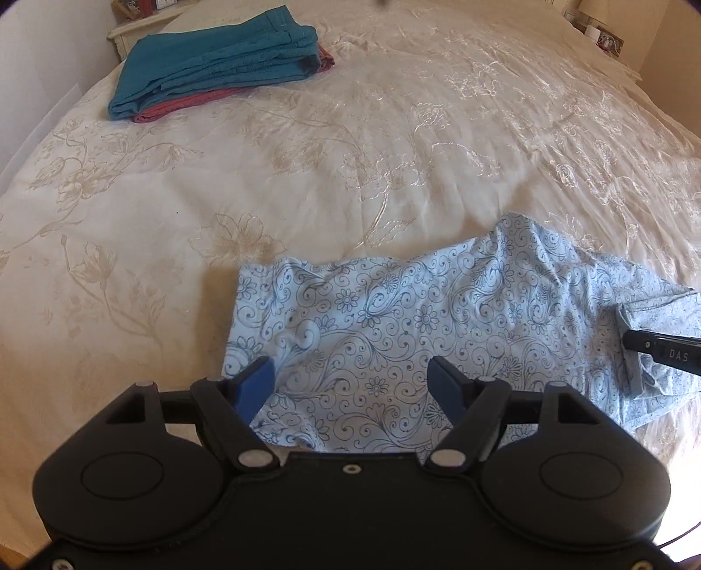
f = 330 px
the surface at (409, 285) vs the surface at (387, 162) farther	The surface at (387, 162)
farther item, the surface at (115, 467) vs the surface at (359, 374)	The surface at (359, 374)
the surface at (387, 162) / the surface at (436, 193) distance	6 cm
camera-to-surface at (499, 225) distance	27 cm
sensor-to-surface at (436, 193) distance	30 cm
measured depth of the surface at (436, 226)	28 cm
